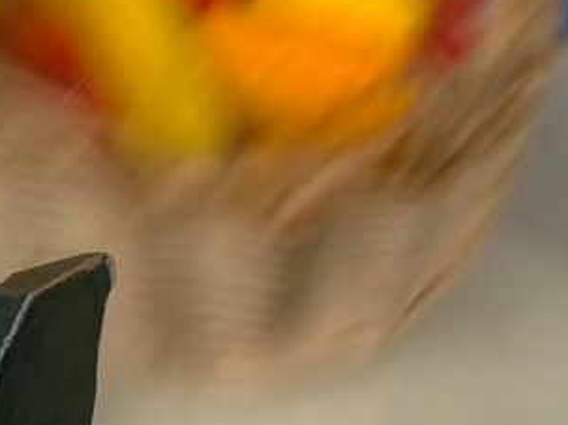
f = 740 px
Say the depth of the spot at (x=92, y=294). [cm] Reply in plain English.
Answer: The camera is separated from the spot at (x=92, y=294) by 9.3 cm.
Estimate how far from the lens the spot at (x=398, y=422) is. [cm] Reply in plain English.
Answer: In this image, the depth of the spot at (x=398, y=422) is roughly 21.6 cm.
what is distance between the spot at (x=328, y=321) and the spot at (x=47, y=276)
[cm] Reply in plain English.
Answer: The actual distance between the spot at (x=328, y=321) and the spot at (x=47, y=276) is close to 12.0 cm.
